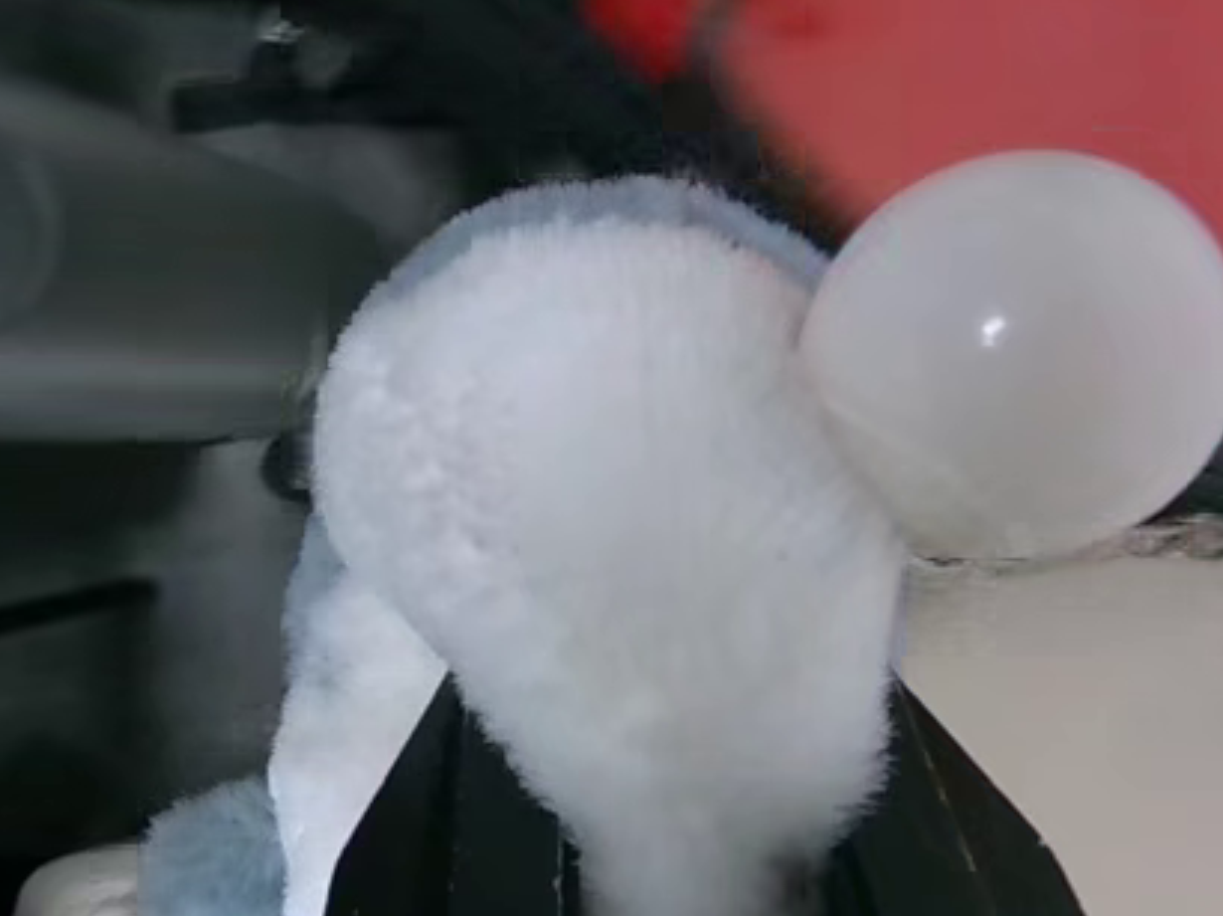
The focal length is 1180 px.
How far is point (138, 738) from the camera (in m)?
0.813
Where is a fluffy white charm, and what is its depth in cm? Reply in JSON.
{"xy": [610, 544], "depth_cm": 6.5}
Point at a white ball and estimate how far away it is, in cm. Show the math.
Location: (1018, 353)
Edges: (838, 447), (1222, 255)
Span in the image = √((1222 - 838)² + (447 - 255)²) = 429 px
Real span ≈ 2.3 cm
Distance = focal length × real span / span in the image = 1180 × 2.3 / 429 = 6.3 cm
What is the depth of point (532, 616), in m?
0.066
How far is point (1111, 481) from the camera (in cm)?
6.5
